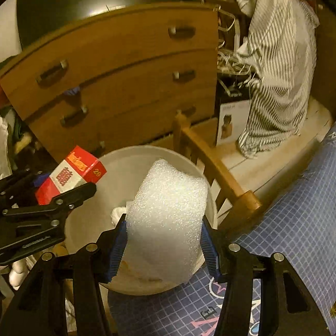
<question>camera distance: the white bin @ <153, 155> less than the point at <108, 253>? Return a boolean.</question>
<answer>False</answer>
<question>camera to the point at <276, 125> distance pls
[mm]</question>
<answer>874 millimeters.</answer>
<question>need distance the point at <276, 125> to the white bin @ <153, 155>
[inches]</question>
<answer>39.6 inches.</answer>
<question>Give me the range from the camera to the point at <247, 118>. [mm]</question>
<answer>824 millimeters.</answer>
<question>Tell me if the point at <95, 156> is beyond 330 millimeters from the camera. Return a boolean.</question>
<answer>True</answer>
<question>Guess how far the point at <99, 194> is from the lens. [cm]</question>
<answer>30.6 centimeters.</answer>
